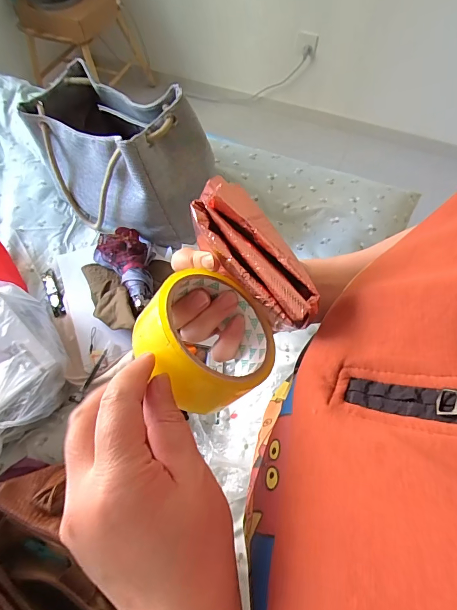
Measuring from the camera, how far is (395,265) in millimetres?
224

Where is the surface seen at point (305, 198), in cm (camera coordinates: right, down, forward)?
(19.0, -26.1, 91.9)

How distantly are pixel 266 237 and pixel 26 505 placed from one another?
1.821 ft

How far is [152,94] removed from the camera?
2.38 meters

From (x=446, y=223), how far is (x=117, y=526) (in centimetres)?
23.9

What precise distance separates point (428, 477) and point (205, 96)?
2.42 meters

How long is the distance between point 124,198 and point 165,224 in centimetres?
11.1

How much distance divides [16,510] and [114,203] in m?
0.63

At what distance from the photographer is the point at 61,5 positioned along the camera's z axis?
203.4 cm

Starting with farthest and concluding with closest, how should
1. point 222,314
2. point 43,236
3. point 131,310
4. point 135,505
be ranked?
point 43,236
point 131,310
point 222,314
point 135,505

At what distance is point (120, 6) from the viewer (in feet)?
6.47

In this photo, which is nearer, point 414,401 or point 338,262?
point 414,401

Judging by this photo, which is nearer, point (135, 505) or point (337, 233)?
point (135, 505)

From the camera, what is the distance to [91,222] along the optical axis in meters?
0.98

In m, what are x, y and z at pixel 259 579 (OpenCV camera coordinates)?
(0.015, 0.133, 0.182)

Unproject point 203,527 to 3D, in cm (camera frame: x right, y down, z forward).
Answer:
(-1.2, 10.2, 17.2)

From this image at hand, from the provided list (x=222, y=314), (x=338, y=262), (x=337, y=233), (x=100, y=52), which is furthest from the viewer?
(x=100, y=52)

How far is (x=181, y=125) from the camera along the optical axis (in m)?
0.78

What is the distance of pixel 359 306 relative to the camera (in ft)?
0.72

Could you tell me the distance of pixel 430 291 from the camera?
0.603 feet

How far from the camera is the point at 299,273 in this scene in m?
0.22

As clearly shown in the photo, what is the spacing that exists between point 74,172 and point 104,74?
65.00 inches

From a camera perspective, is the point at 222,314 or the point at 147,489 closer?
the point at 147,489
